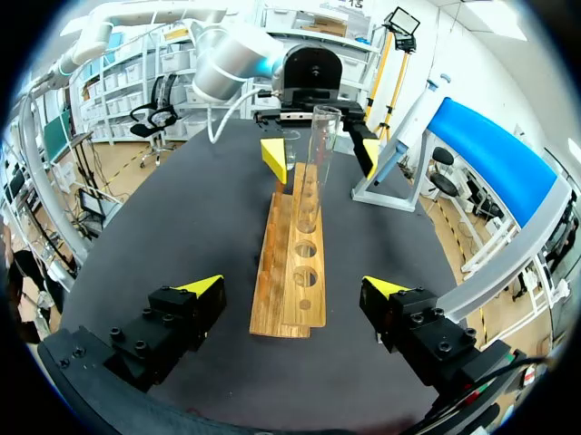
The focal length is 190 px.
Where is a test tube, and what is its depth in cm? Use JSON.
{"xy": [325, 115], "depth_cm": 11.8}
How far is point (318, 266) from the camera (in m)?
0.171
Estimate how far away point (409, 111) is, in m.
0.256
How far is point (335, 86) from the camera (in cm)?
19.2
